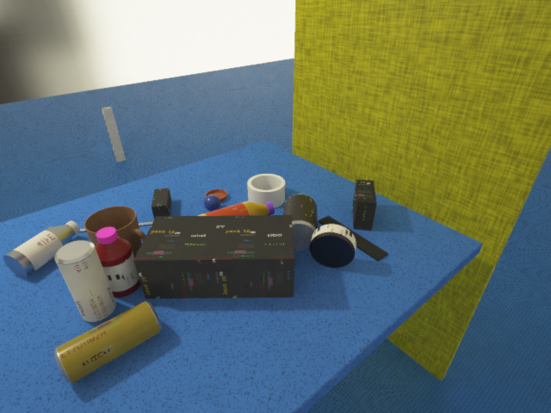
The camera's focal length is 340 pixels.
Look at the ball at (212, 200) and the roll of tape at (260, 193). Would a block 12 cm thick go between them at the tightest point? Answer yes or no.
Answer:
No.
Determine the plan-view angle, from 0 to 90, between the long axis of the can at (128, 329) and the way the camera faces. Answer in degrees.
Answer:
50
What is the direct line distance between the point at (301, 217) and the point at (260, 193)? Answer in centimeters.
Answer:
17
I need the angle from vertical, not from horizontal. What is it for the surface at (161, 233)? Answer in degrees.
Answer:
90
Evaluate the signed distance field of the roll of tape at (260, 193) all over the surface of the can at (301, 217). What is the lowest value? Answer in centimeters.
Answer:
6
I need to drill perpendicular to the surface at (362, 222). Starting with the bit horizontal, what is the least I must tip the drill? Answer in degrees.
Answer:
0
